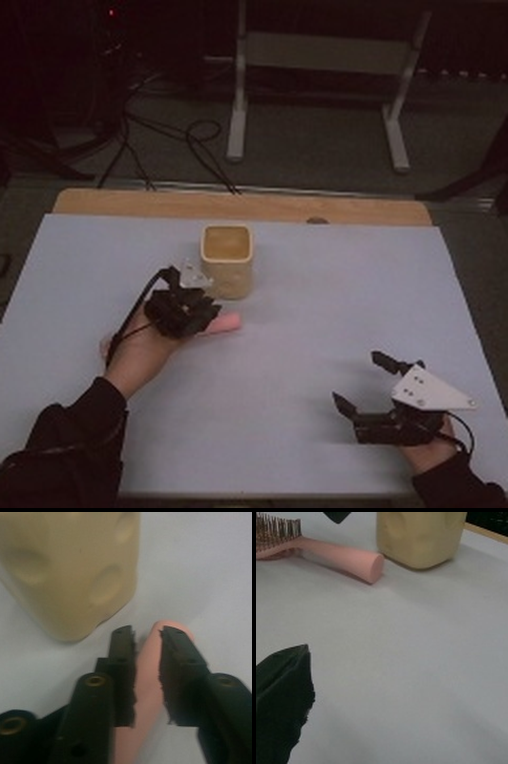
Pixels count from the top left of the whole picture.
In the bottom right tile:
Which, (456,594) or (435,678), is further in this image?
(456,594)

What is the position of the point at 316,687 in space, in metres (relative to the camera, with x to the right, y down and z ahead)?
(-0.042, 0.033, 0.190)

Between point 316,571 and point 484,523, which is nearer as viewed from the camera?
point 316,571

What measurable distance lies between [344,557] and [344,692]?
159 mm

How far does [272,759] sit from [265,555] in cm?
29.9

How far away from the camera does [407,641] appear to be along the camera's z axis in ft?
0.76

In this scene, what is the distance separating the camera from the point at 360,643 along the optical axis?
226mm

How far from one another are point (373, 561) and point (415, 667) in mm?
126

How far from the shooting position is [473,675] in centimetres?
20.3

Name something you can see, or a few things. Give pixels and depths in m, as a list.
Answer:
- pink hairbrush (288, 542): 0.317 m
- cream cup (423, 523): 0.288 m

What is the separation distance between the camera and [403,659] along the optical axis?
21.3 cm

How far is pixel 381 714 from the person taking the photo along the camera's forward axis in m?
0.17

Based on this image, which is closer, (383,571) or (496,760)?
(496,760)

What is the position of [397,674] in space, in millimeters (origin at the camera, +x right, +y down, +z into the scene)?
(11, 26, 202)

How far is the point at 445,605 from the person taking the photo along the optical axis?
27.5 centimetres

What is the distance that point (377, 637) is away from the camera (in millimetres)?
232

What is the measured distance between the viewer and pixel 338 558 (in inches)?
11.69

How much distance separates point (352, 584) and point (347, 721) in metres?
0.16
